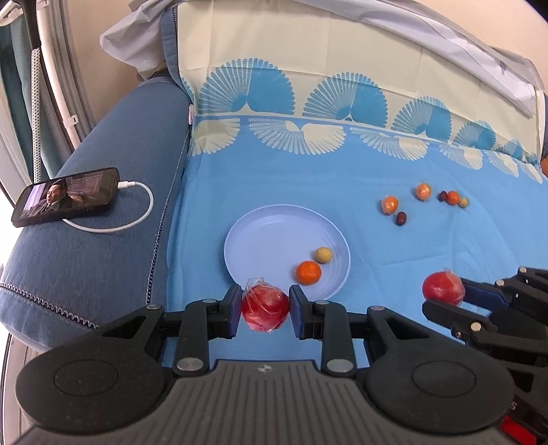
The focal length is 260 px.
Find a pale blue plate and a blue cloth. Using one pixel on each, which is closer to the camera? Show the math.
Pale blue plate: at (269, 241), depth ≈ 42.5 cm
Blue cloth: at (75, 278), depth ≈ 20.5 cm
Compare the depths: 20.5 < 42.5
Closer to the camera: blue cloth
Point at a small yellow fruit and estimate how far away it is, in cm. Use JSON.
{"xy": [324, 255], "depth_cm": 39.7}
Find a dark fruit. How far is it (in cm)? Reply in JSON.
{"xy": [400, 218], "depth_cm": 46.8}
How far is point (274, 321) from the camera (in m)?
0.13
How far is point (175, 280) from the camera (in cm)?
35.7
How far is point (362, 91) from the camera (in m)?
0.63
